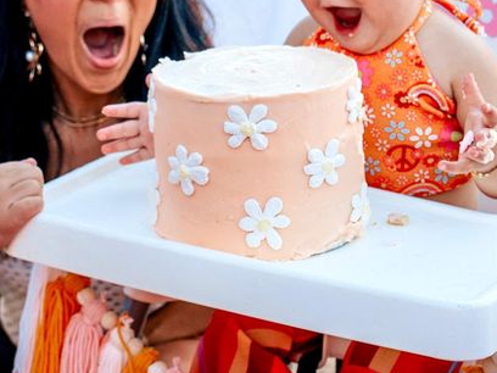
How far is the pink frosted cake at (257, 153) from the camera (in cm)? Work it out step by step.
Edges: (153, 153), (363, 153)
Actual size: about 19.9 cm
Size in the image = 363 - 153 = 210 px
Focal length: about 1080 px
Distance = focal length * actual size / size in the image = 1080 * 19.9 / 210 = 102.3 cm
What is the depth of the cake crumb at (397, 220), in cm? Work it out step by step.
Edges: (386, 219), (409, 219)
Actual size: about 2.4 cm
Size in the image = 409 - 386 = 23 px
Distance = focal length * actual size / size in the image = 1080 * 2.4 / 23 = 112.7 cm
